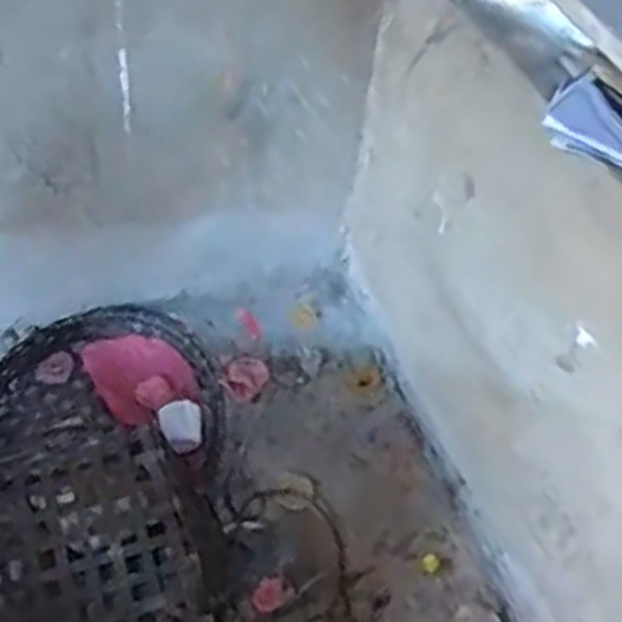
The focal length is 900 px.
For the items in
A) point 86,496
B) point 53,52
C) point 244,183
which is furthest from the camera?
point 244,183

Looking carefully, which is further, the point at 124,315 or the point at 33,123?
the point at 124,315

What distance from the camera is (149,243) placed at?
5.220 feet

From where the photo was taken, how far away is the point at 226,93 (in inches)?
54.25

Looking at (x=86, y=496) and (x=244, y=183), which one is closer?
(x=86, y=496)

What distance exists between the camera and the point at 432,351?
1541 mm

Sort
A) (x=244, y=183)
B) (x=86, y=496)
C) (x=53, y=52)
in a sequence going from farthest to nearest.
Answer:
(x=244, y=183) > (x=86, y=496) > (x=53, y=52)

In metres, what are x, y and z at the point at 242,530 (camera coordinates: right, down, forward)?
(-0.112, 0.336, 1.477)

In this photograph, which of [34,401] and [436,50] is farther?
[34,401]

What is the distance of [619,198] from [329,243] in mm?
752

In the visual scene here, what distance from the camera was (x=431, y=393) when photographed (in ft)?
5.140

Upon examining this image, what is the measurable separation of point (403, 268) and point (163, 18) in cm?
60.7

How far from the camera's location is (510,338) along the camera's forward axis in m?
1.306

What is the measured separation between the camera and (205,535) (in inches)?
55.90

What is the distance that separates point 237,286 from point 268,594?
0.561 metres

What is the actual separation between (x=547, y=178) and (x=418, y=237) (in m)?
0.373

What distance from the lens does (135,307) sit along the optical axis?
1.641 m

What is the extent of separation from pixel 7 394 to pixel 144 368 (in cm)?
24.5

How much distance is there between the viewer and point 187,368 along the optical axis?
5.325ft

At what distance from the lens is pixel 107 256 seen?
1.583 m

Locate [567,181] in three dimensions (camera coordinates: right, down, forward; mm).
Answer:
(295, -155, 1084)

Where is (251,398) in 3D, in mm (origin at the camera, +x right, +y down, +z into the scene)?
(-108, 150, 1631)

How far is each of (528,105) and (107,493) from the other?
2.666 feet
